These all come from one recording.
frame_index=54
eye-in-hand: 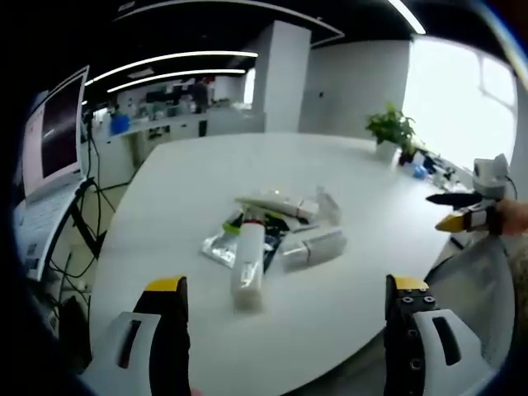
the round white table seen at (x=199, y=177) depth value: 495 mm
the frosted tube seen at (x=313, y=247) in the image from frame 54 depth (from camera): 264 mm
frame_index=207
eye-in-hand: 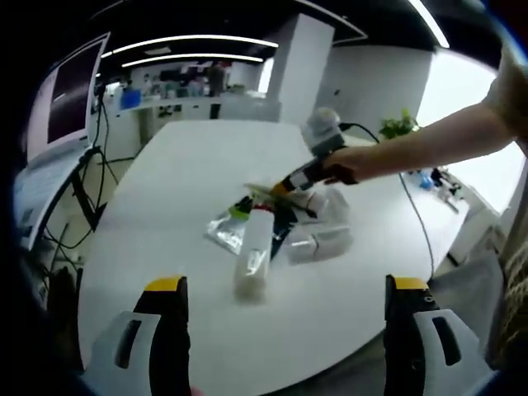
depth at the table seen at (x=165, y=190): 322 mm
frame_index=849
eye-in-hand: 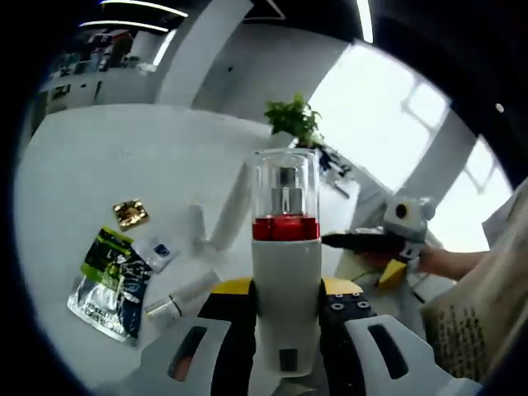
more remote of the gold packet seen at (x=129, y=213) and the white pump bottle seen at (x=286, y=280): The gold packet
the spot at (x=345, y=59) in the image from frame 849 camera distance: 1738 mm
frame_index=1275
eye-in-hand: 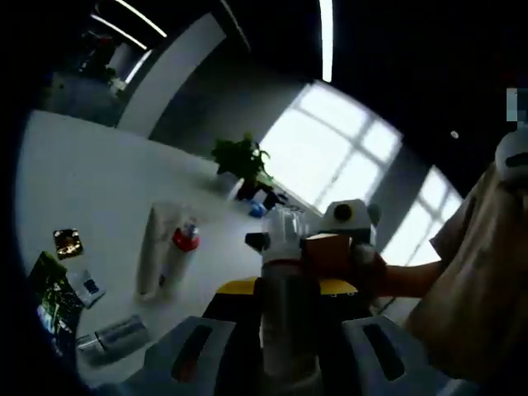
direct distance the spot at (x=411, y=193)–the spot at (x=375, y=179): 624 mm
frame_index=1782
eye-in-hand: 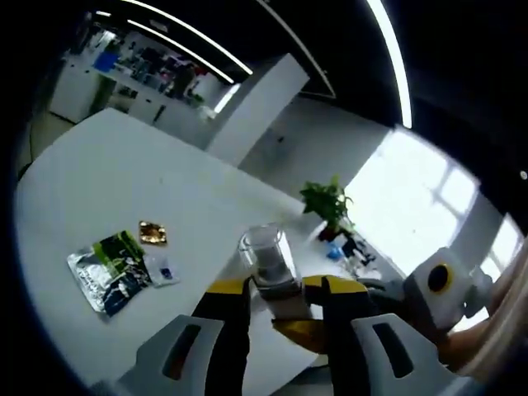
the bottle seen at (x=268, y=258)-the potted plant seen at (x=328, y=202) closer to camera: The bottle
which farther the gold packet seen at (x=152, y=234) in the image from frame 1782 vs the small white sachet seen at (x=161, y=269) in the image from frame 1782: The gold packet
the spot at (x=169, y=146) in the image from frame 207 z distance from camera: 514 mm
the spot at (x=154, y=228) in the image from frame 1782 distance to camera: 303 mm
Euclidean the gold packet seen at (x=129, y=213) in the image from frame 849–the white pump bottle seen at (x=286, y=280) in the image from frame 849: 309 mm
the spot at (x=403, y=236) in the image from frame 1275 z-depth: 2041 mm
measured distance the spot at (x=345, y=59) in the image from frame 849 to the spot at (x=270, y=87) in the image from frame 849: 1230 mm
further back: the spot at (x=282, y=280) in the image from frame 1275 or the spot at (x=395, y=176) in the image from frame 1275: The spot at (x=395, y=176) in the image from frame 1275
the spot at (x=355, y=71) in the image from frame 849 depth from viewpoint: 1760 mm
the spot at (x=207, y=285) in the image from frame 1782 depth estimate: 294 mm
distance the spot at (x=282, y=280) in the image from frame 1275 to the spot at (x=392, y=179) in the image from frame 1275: 2529 mm
